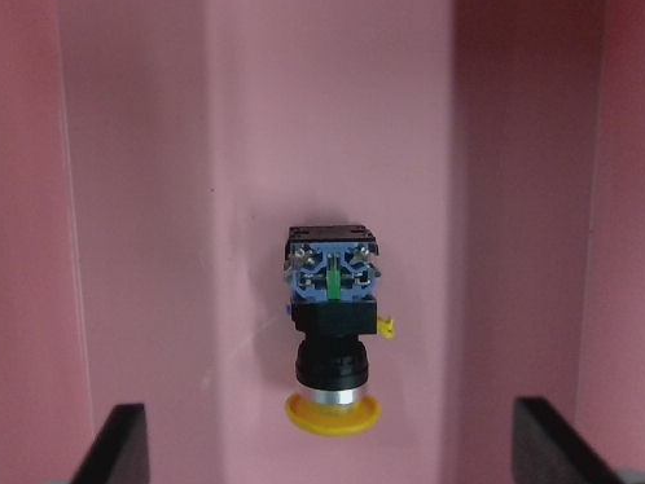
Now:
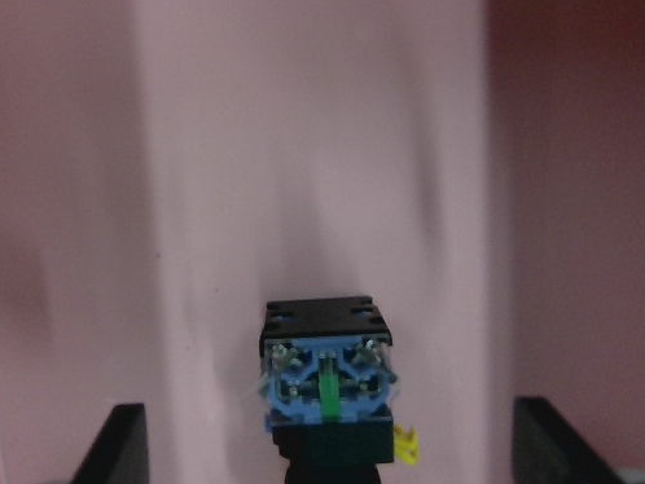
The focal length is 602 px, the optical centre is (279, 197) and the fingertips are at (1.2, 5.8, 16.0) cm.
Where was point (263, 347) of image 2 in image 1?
[288, 250]
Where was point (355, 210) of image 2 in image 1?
[355, 162]
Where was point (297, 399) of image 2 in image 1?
[310, 286]
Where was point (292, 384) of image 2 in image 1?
[307, 276]
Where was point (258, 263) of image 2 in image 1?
[284, 199]
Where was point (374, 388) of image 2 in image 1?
[365, 280]
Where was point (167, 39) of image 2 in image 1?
[228, 34]
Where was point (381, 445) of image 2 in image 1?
[368, 321]
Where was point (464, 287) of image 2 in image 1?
[431, 221]
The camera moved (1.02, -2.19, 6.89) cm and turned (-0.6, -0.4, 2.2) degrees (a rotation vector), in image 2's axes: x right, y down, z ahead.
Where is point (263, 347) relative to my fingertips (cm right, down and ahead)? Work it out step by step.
Same point in image 1: (288, 250)
Lens distortion: small
Without the rotation = (288, 250) rotated by (0.6, 0.4, -2.2) degrees = (294, 243)
Parallax in y = 243 − 347 = -104 px
Pixels from centre = 243 − 197 = 46 px
Depth = (focal length × move down − pixels from centre × move ahead) / parallax = (602 × (-2.19) − 46 × 6.89) / (-104) = (-1318.38 − 316.94) / (-104) = -1635.32 / (-104) = 15.7 cm
Right of the camera = (x − centre x) × depth / focal length = (263 − 279) × 15.7 / 602 = -0.4 cm
Down from the camera = (y − centre y) × depth / focal length = (347 − 197) × 15.7 / 602 = 3.9 cm
Offset = (right, down, depth) − fingertips = (-0.4, 3.9, 15.7) − (1.2, 5.8, 16.0) = (-1.6, -1.9, -0.3) cm
If I closed now, would that point be between the fingertips? no
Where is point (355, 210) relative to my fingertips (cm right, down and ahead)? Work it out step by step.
Same point in image 1: (355, 162)
Lens distortion: small
Without the rotation = (355, 162) rotated by (0.6, 0.4, -2.2) degrees = (358, 153)
Parallax in y = 153 − 210 = -57 px
Pixels from centre = 153 − 197 = -44 px
Depth = (focal length × move down − pixels from centre × move ahead) / parallax = (602 × (-2.19) − (-44) × 6.89) / (-57) = (-1318.38 − (-303.16)) / (-57) = -1015.22 / (-57) = 17.8 cm
Right of the camera = (x − centre x) × depth / focal length = (355 − 279) × 17.8 / 602 = 2.2 cm
Down from the camera = (y − centre y) × depth / focal length = (210 − 197) × 17.8 / 602 = 0.4 cm
Offset = (right, down, depth) − fingertips = (2.2, 0.4, 17.8) − (1.2, 5.8, 16.0) = (1.0, -5.4, 1.8) cm
If I closed now, would that point be between the fingertips? no
